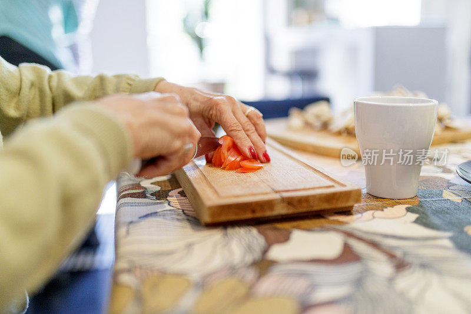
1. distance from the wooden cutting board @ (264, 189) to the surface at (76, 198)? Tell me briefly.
It's about 18.3 cm.
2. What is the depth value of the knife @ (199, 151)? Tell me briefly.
67.2 cm.
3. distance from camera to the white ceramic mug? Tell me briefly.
57.0 cm from the camera.
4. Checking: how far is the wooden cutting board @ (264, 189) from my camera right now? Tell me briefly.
The camera is 54.4 cm from the wooden cutting board @ (264, 189).
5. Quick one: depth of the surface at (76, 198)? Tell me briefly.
I'd estimate 43.2 cm.
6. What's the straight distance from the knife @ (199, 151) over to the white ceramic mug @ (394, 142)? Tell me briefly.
22.2 cm or so.
